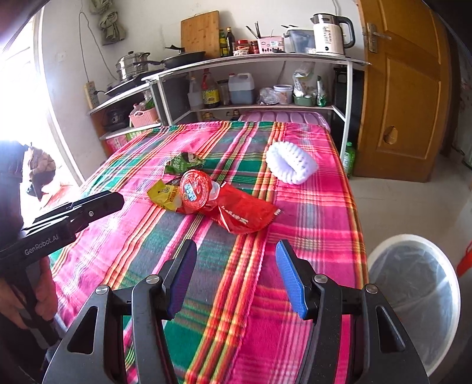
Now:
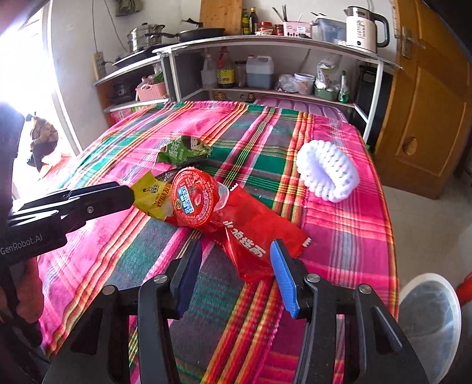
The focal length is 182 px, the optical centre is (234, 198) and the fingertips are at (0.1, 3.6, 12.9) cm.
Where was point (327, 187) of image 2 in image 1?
[290, 174]
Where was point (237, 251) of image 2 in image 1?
[227, 218]
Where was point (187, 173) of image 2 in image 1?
[190, 174]
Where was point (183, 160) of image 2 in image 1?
[184, 170]
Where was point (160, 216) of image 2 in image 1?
[172, 208]
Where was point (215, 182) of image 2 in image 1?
[209, 177]
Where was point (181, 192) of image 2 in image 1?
[187, 187]
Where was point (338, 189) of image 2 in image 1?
[298, 174]
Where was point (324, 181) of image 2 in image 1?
[288, 170]
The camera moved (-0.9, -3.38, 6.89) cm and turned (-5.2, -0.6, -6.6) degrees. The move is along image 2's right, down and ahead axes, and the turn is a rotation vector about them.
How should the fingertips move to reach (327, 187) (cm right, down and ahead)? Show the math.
Match in image 1: (290, 174)
Lens distortion: too large to triangulate
Estimated depth: about 16.1 cm
Right of the camera: about 9.0 cm
Down from the camera: about -1.1 cm
From the fingertips = (right, down, depth) - fingertips = (9.0, -1.1, 16.1) - (0.1, 3.6, 12.9) = (8.9, -4.7, 3.2) cm
Between the fingers? no
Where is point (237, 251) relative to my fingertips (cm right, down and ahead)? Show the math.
Match in image 1: (227, 218)
Lens distortion: small
Corrected for the turn = (227, 218) rotated by (5.2, 0.6, 6.6) degrees = (228, 201)
Disparity in y = 201 - 251 = -50 px
Pixels from centre = 201 - 198 = 3 px
Depth = (focal length * move down - pixels from centre * move ahead) / disparity = (182 * (-3.38) - 3 * 6.89) / (-50) = (-615.16 - 20.67) / (-50) = -635.83 / (-50) = 12.7 cm
Right of the camera = (x - centre x) * depth / focal length = (237 - 234) * 12.7 / 182 = 0.2 cm
Down from the camera = (y - centre y) * depth / focal length = (251 - 198) * 12.7 / 182 = 3.7 cm
From the fingertips = (right, down, depth) - fingertips = (0.2, 3.7, 12.7) - (0.1, 3.6, 12.9) = (0.1, 0.1, -0.2) cm
Between the fingers? yes
